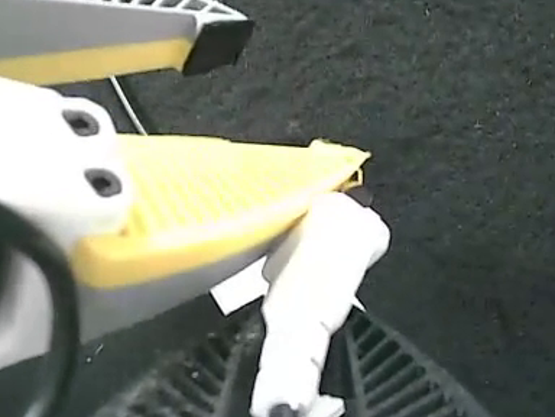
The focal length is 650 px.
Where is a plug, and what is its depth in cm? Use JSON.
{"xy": [318, 272], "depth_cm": 11.5}
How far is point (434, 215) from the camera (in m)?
0.192
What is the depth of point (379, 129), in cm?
20.1
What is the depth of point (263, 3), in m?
0.216
